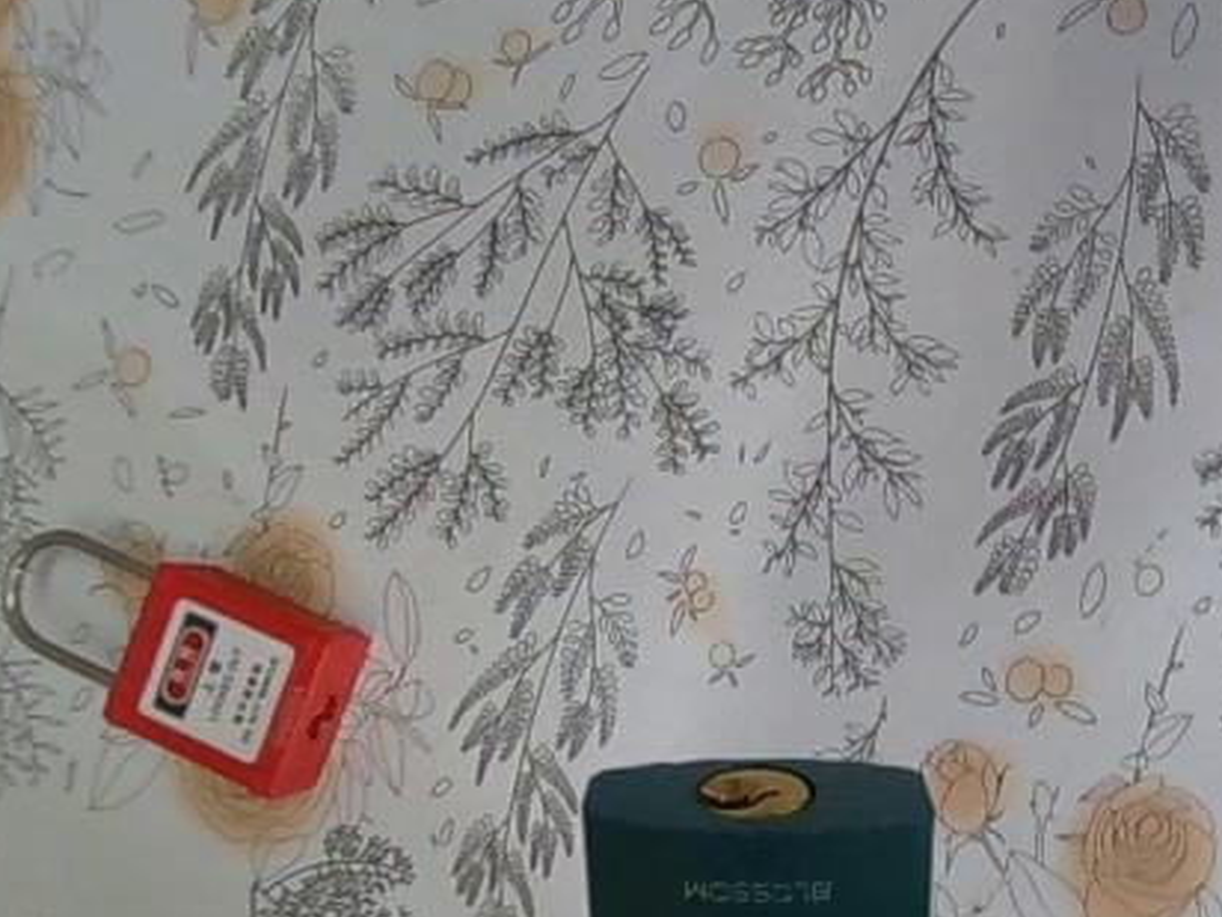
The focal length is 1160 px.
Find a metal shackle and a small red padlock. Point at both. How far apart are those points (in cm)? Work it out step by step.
Metal shackle: at (57, 538), depth ≈ 26.5 cm
Small red padlock: at (235, 678), depth ≈ 24.8 cm
Difference in the image plane ≈ 5.8 cm
Depth difference = 26.5 - 24.8 = 1.7 cm
Total distance = √(difference in the image plane² + depth difference²) = √(5.8² + 1.7²) = 6.0 cm
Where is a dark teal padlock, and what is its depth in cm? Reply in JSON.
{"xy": [757, 885], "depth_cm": 7.9}
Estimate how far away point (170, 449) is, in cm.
27.3
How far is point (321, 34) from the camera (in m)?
0.268
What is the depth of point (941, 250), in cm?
24.4
